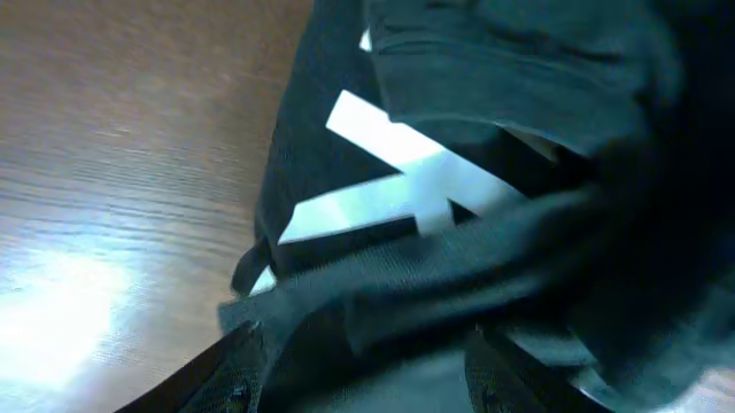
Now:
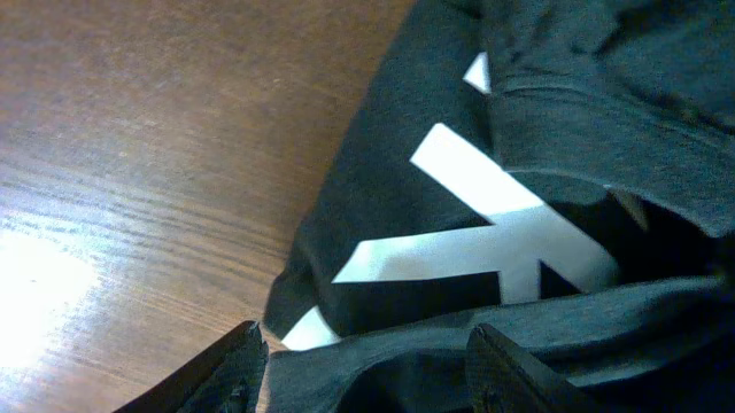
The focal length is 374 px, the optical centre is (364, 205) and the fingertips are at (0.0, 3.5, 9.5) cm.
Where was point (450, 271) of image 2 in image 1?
[372, 218]
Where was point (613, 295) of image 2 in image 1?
[501, 220]
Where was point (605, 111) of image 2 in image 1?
[465, 55]
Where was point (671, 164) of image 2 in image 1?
[531, 93]
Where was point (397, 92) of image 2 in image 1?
[309, 67]
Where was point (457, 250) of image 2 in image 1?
[376, 199]
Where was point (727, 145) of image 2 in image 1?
[581, 69]
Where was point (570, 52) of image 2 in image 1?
[426, 8]
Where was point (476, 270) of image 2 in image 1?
[394, 214]
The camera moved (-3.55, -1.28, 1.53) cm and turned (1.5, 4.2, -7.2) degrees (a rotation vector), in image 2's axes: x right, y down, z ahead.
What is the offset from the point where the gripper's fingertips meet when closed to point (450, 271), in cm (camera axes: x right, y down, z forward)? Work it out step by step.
In image 1: (372, 218)
Lens distortion: small
With the camera's turn undone = (372, 218) rotated by (-1.5, -4.2, 7.2) degrees = (342, 227)
Parallax in x = 342 - 450 = -108 px
Pixels from centre = 342 - 364 = -22 px
Depth = (focal length · move right - pixels from centre · move ahead) / parallax = (374 · (-3.55) - (-22) · 1.53) / (-108) = (-1327.7 - (-33.66)) / (-108) = -1294.04 / (-108) = 12.0 cm
Right of the camera = (x - centre x) · depth / focal length = (450 - 364) · 12.0 / 374 = 2.8 cm
Down from the camera = (y - centre y) · depth / focal length = (271 - 205) · 12.0 / 374 = 2.1 cm
From the fingertips = (right, down, depth) - fingertips = (2.8, 2.1, 12.0) - (0.0, 3.5, 9.5) = (2.8, -1.4, 2.5) cm
Would the fingertips close on that exact spot? no
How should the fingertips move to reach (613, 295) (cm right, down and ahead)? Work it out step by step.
In image 1: (501, 220)
Lens distortion: small
With the camera's turn undone = (501, 220) rotated by (-1.5, -4.2, 7.2) degrees = (467, 244)
Parallax in x = 467 - 613 = -146 px
Pixels from centre = 467 - 364 = 103 px
Depth = (focal length · move right - pixels from centre · move ahead) / parallax = (374 · (-3.55) - 103 · 1.53) / (-146) = (-1327.7 - 157.59) / (-146) = -1485.29 / (-146) = 10.2 cm
Right of the camera = (x - centre x) · depth / focal length = (613 - 364) · 10.2 / 374 = 6.8 cm
Down from the camera = (y - centre y) · depth / focal length = (295 - 205) · 10.2 / 374 = 2.5 cm
From the fingertips = (right, down, depth) - fingertips = (6.8, 2.5, 10.2) - (0.0, 3.5, 9.5) = (6.8, -1.0, 0.7) cm
Would the fingertips close on that exact spot? no
